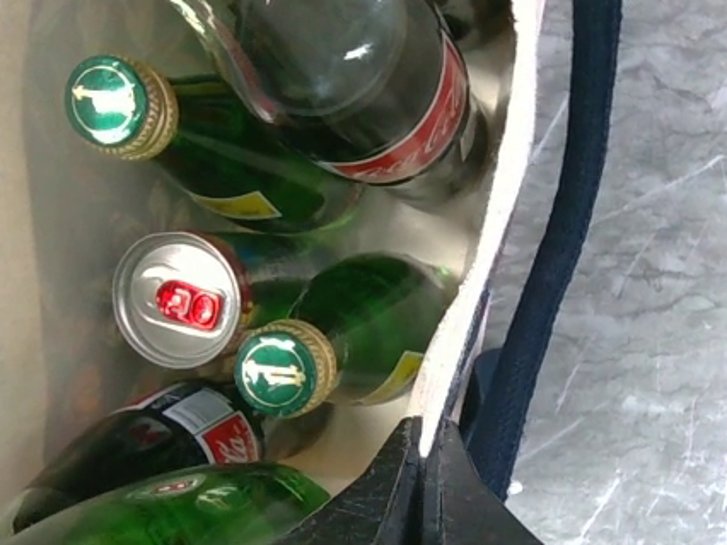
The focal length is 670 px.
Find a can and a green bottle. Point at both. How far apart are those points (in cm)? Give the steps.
Can: pixel (190, 289), depth ≈ 24.9 cm
Green bottle: pixel (357, 332), depth ≈ 24.8 cm
Gap in the image plane ≈ 6.5 cm
Depth gap = 24.9 - 24.8 = 0.1 cm
Straight-line distance = √(gap in the image plane² + depth gap²) = √(6.5² + 0.1²) = 6.5 cm
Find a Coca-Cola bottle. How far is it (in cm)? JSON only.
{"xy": [333, 48], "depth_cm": 15.6}
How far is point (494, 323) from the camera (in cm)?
36.9
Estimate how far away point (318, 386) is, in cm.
19.4
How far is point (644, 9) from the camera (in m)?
0.337
